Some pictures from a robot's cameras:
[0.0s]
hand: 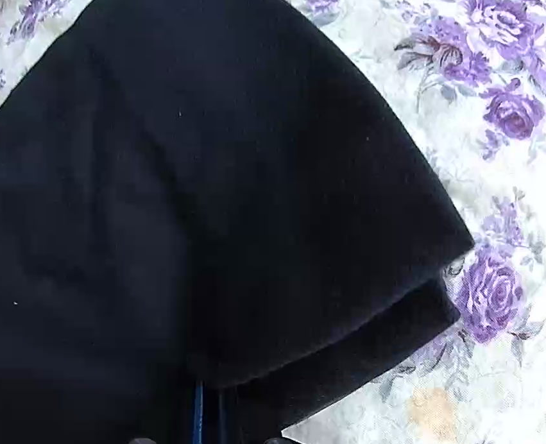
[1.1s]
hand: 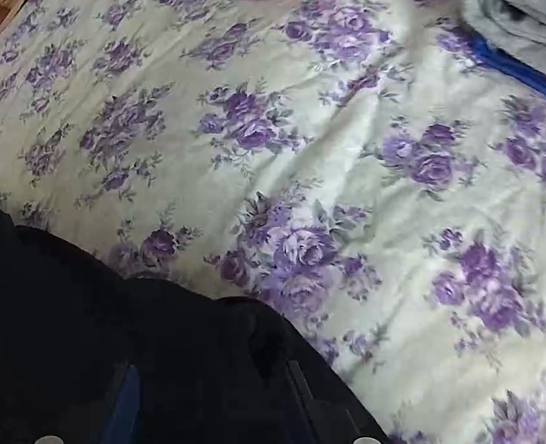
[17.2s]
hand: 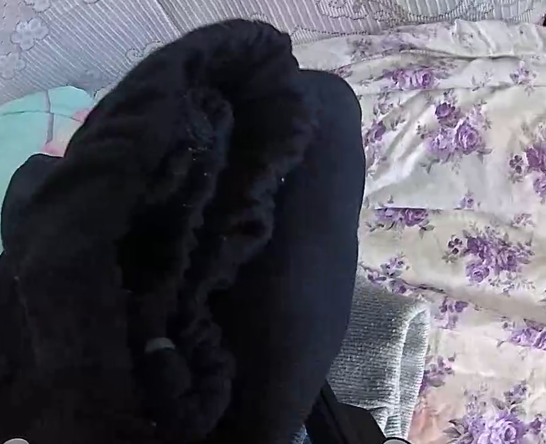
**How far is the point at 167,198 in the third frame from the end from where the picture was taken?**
0.120 meters

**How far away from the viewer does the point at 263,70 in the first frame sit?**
0.118 meters

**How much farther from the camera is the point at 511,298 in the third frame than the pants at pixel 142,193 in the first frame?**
0.112 meters

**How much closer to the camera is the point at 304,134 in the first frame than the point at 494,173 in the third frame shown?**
0.126 meters

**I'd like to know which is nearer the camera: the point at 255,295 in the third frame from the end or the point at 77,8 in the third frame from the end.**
the point at 255,295 in the third frame from the end

